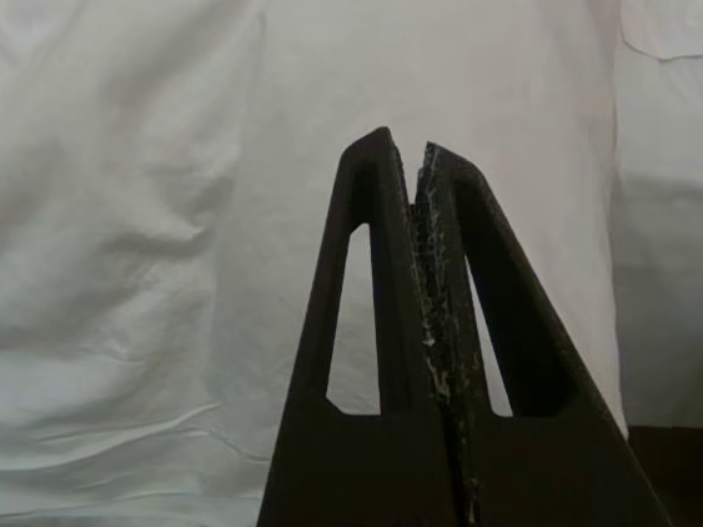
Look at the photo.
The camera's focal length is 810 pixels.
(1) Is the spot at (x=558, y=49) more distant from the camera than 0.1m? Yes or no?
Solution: Yes
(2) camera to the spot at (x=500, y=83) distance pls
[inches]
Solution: About 12.7in
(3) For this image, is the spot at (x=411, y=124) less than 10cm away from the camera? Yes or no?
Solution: No
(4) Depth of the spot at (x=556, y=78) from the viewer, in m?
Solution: About 0.334m
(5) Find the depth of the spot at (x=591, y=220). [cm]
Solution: About 33.6cm
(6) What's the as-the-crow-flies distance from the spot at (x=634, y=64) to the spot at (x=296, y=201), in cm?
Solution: About 23.5cm
